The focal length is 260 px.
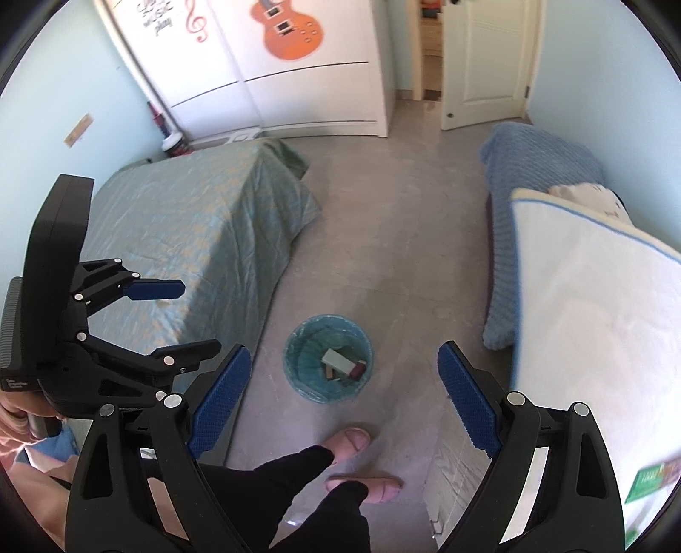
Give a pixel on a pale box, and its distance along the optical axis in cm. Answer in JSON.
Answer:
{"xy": [339, 360], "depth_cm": 83.2}

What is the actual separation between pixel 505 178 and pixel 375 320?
671mm

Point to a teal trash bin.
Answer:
[298,374]

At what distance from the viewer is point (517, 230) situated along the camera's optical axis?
0.655 ft

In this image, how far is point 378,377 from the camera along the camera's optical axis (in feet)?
2.803

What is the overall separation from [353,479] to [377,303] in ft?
2.152

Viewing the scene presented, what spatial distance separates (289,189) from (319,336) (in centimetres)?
56.1

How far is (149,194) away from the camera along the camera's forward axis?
0.868 metres

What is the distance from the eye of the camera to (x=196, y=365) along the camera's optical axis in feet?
0.468

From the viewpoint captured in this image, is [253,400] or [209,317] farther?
[253,400]

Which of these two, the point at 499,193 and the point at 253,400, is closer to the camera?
the point at 499,193

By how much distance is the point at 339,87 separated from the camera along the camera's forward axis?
115.8cm

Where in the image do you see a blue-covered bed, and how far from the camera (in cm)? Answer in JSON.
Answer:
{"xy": [541, 170], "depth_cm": 58.2}

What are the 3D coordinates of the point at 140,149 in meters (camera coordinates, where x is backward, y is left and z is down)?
(-1.405, 1.600, -1.016)

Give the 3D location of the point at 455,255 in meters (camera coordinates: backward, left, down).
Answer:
(-0.996, -0.454, -0.095)

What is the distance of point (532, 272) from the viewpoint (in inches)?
7.14

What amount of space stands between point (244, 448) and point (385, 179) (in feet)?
4.453

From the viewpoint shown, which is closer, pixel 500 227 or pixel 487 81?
pixel 500 227

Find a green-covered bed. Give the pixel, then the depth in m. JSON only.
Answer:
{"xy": [192, 229], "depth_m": 0.695}

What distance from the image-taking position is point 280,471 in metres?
0.459

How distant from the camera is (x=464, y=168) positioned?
1191 millimetres

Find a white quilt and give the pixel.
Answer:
[596, 323]
